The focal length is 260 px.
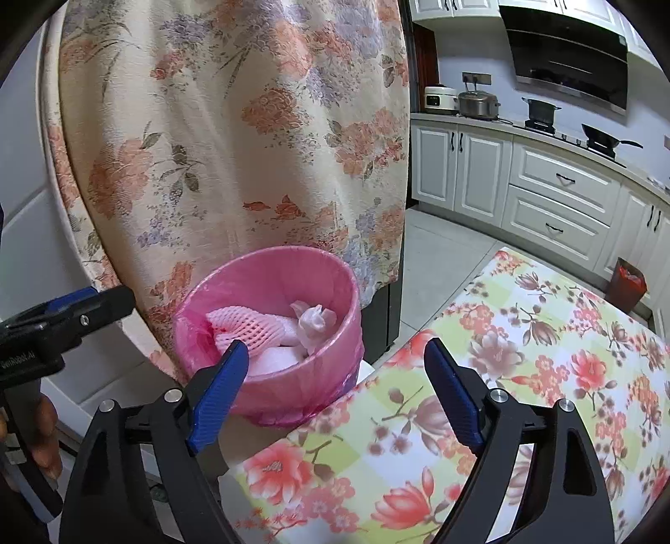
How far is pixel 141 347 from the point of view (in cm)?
25.9

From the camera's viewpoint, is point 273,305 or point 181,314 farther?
point 273,305

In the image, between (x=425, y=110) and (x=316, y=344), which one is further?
(x=425, y=110)

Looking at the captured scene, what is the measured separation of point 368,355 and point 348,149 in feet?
2.318

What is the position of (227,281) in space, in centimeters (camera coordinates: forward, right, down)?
(38.2, -17.2, 0.8)

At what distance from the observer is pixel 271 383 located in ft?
0.708

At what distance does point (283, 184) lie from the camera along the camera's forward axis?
36.9cm

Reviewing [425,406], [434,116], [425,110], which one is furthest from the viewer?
[425,110]

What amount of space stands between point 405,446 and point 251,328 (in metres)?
0.251

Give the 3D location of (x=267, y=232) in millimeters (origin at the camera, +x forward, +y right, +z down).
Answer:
(415, -115, -73)

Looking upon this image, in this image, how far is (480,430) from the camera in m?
0.060

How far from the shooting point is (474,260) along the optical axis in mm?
1421

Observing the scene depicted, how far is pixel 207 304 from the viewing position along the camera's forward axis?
13.86 inches

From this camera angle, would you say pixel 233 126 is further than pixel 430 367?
Yes

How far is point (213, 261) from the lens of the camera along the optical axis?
1.237 ft

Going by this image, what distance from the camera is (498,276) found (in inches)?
15.31

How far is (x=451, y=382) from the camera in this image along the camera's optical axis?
8.4cm

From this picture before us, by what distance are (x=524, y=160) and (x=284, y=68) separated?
151.7cm

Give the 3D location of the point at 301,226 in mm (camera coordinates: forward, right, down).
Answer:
(415, -58, -82)

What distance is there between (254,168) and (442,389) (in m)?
0.369

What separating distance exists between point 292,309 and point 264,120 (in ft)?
1.032

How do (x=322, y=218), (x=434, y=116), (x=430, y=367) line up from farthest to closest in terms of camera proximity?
(x=434, y=116) > (x=322, y=218) > (x=430, y=367)

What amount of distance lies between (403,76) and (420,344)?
54.8cm
